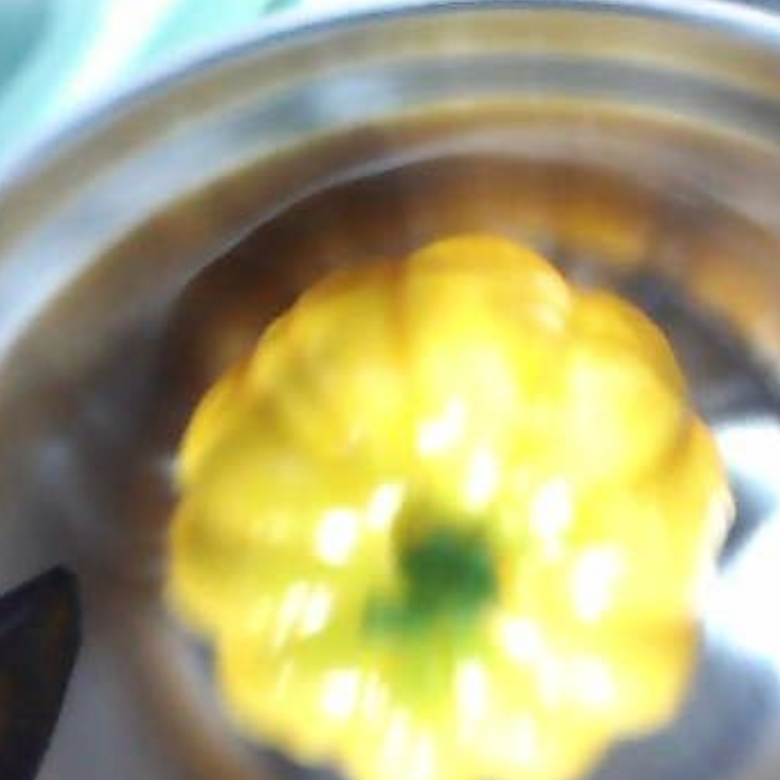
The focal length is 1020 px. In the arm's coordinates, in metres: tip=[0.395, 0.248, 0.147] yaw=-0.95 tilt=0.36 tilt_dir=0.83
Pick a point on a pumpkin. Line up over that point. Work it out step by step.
Pumpkin: at (455, 523)
Going straight down, the gripper lands at: (449, 586)
Gap right in the image ≈ 0.001 m
Gap up in the image ≈ 0.008 m
Image right, in the arm's axes = (cos(yaw), sin(yaw)) = (cos(-0.95), sin(-0.95)) = (0.582, -0.813)
Image up, in the arm's axes = (-sin(yaw), cos(yaw)) = (0.813, 0.582)
Move = gap right × image right + gap up × image up = 0.001 × (0.582, -0.813) + 0.008 × (0.813, 0.582) = (0.007, 0.004) m
New position = tip + move = (0.395, 0.248) + (0.007, 0.004) = (0.402, 0.252) m
Distance to move = √(0.007² + 0.004²) = 0.008 m
Lined up already (within 0.02 m)? 0.008 < 0.02, so yes
